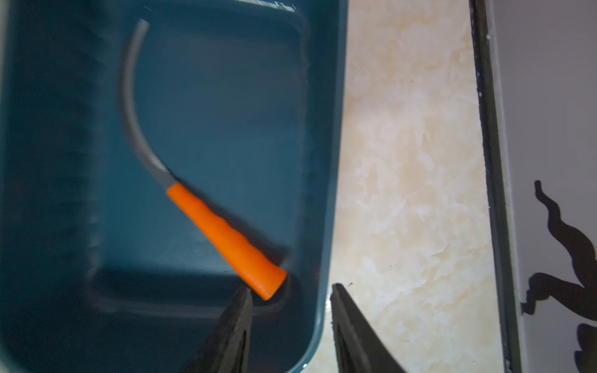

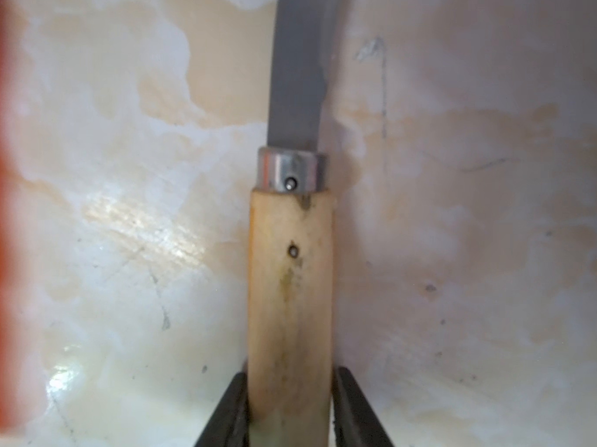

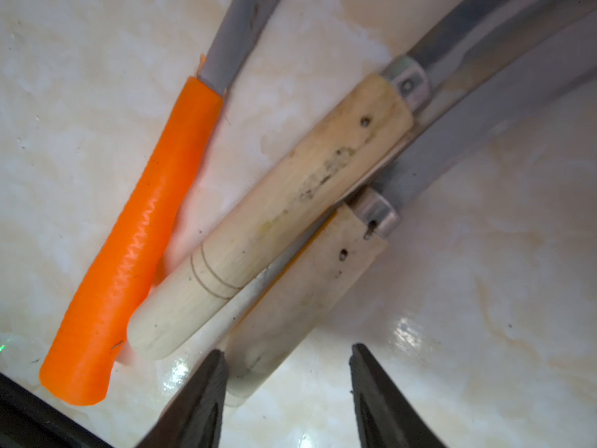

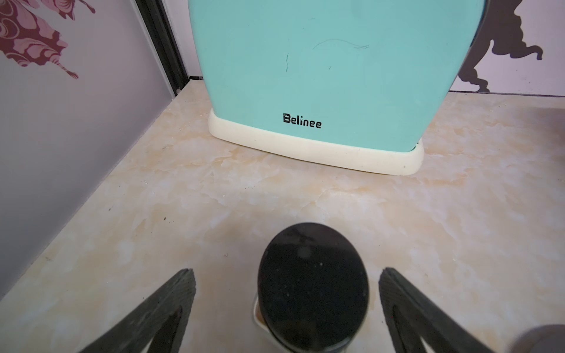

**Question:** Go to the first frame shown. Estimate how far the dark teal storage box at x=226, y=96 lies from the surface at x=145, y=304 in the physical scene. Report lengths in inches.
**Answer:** 8.5

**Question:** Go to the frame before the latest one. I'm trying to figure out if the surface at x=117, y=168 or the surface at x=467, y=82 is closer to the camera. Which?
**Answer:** surface at x=467, y=82

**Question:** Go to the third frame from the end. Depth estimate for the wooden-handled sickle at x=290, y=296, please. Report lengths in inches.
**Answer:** 2.7

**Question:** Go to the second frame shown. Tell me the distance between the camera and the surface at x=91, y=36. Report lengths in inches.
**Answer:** 2.7

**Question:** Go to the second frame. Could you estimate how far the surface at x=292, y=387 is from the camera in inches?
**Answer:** 2.9

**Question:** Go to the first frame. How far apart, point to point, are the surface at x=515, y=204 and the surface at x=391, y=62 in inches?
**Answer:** 10.9

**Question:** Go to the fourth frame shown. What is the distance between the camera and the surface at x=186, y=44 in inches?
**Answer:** 15.7

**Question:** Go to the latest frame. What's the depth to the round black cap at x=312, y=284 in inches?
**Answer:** 2.9

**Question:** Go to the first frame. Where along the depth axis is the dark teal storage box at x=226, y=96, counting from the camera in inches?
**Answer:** 8.6

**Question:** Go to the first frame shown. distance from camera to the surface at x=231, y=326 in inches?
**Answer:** 2.9

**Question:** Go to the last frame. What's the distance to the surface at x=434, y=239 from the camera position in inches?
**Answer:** 7.5

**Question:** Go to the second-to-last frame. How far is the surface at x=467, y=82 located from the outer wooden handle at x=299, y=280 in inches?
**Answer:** 3.3

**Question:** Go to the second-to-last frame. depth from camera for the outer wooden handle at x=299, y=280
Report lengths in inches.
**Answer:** 3.6

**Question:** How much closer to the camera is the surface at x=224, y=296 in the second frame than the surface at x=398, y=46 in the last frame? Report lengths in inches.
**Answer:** 2.3

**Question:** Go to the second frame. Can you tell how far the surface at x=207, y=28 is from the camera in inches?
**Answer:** 2.8

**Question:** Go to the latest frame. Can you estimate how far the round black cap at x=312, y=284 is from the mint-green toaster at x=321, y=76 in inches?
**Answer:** 6.1

